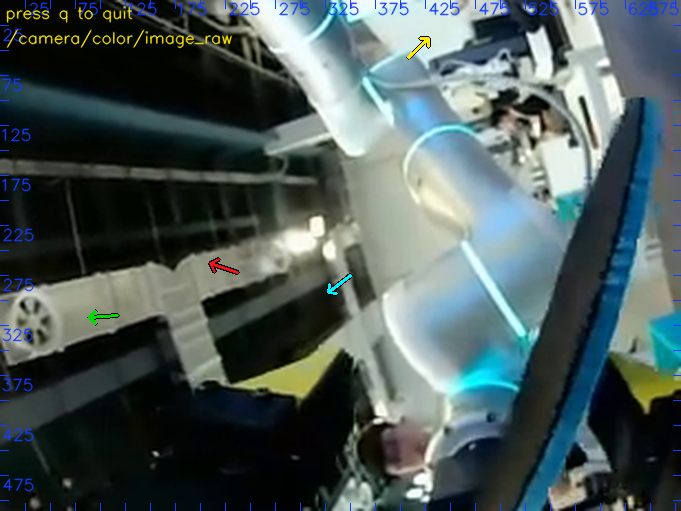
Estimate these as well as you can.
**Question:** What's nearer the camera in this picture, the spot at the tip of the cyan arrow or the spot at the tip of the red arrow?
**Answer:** The spot at the tip of the red arrow

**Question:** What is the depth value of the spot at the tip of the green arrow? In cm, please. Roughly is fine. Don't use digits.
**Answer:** Three hundred seventy-eight centimetres

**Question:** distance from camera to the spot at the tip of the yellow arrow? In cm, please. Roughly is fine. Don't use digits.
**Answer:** Five hundred centimetres

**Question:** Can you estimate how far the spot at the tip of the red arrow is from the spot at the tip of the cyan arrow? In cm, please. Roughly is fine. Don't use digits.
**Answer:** Two hundred seventy-eight centimetres

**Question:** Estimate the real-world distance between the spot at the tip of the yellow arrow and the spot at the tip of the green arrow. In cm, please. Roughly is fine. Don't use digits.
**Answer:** Four hundred sixty-nine centimetres

